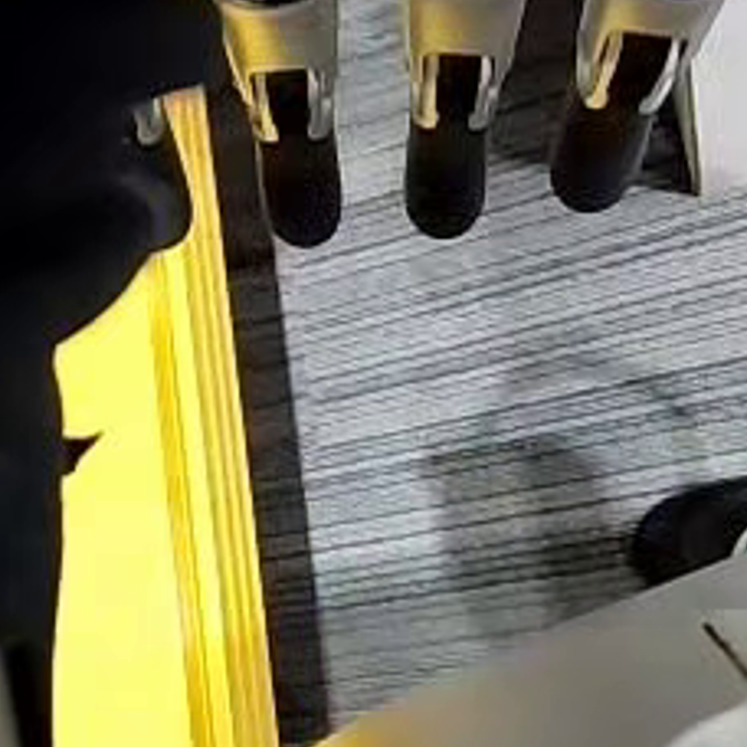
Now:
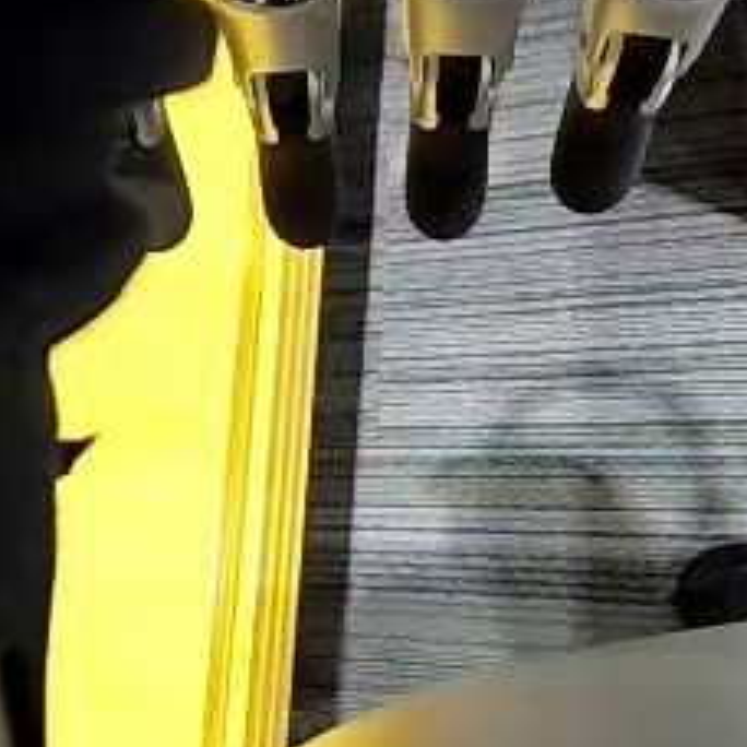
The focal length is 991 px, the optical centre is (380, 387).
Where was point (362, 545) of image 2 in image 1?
[324, 567]
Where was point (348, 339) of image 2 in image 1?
[273, 366]
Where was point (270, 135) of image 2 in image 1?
on the gripper
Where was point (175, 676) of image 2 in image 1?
[155, 737]
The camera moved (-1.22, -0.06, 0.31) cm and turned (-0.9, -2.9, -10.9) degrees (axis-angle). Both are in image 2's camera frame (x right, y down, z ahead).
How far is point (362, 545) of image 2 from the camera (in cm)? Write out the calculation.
In image 1: (324, 567)
Lens distortion: small
Corrected for the turn = (324, 567) rotated by (0.9, 2.9, 10.9) degrees = (343, 542)
Shift in x = 343 - 362 = -19 px
Pixels from centre = 343 - 380 = -37 px
Depth = (focal length × move right - pixels from centre × move ahead) / shift = (991 × (-1.22) - (-37) × 0.31) / (-19) = (-1209.02 - (-11.47)) / (-19) = -1197.55 / (-19) = 63.0 cm
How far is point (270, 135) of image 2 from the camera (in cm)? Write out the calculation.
In image 1: it moves with the camera, so can't triangulate
Depth by eye ≈ 15.5 cm
